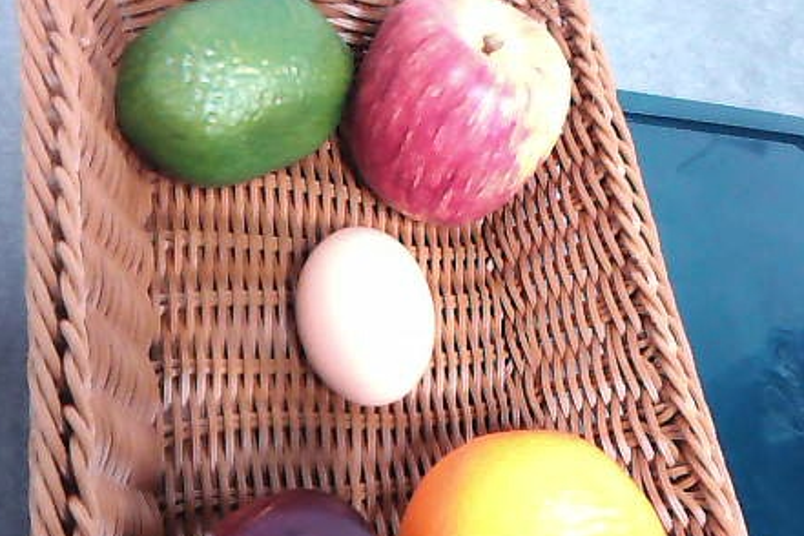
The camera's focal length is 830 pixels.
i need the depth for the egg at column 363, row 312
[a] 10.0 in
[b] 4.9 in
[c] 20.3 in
a
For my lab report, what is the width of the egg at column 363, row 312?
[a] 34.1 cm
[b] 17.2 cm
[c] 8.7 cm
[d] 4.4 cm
d
